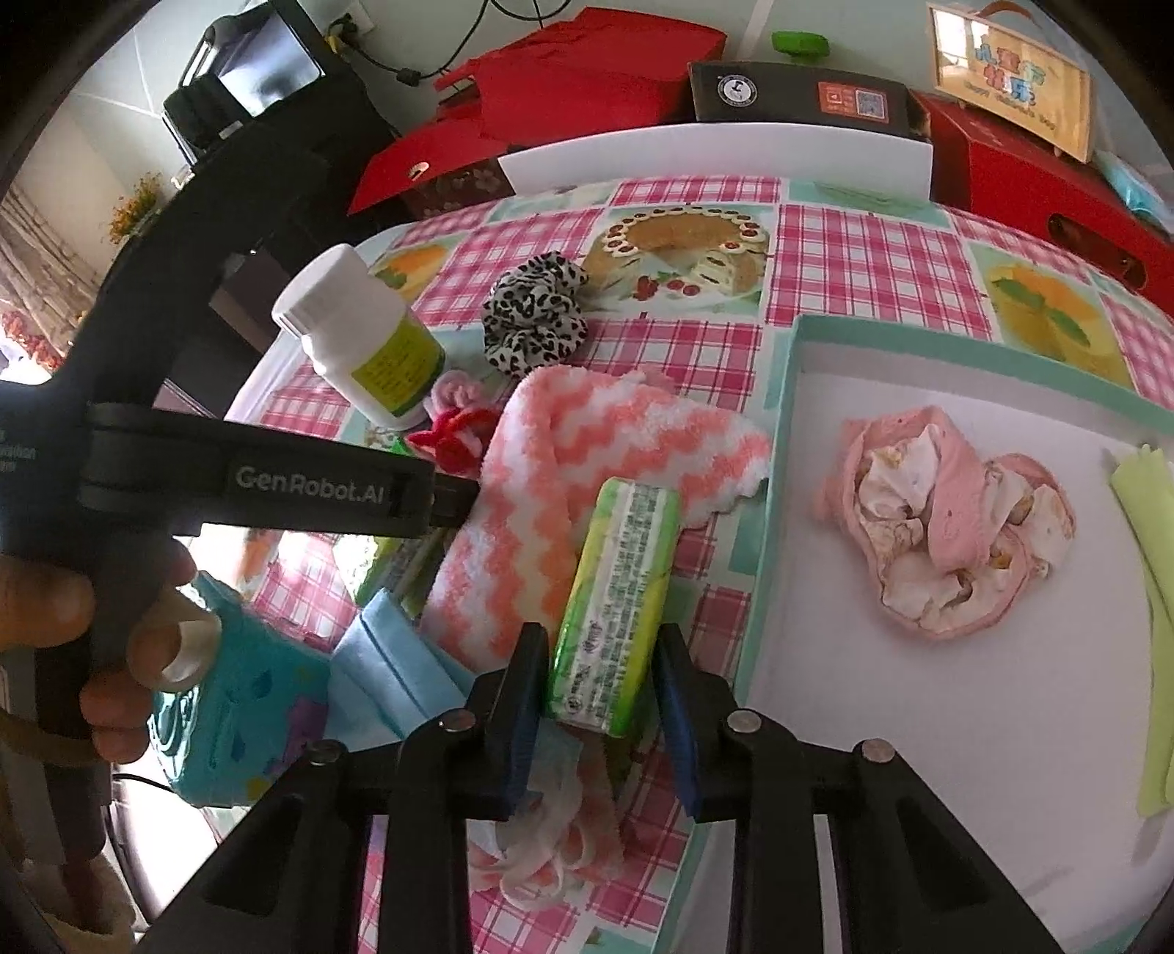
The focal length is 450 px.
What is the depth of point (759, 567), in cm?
11.1
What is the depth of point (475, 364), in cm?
23.9
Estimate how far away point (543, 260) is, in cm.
20.2
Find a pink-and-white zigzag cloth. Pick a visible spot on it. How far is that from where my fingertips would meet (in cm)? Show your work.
Where the fingertips would meet: pixel (598, 642), depth ~ 12.9 cm
Pink-and-white zigzag cloth: pixel (572, 428), depth ~ 15.7 cm
Ahead = object depth - fingertip depth = 15.7 - 12.9 = 2.8 cm
Right of the fingertips ~ -0.9 cm
Down from the fingertips ~ -6.8 cm
Straight-line distance = sqrt(ahead**2 + right**2 + down**2) = sqrt(2.8**2 + (-0.9)**2 + (-6.8)**2) = 7.4 cm
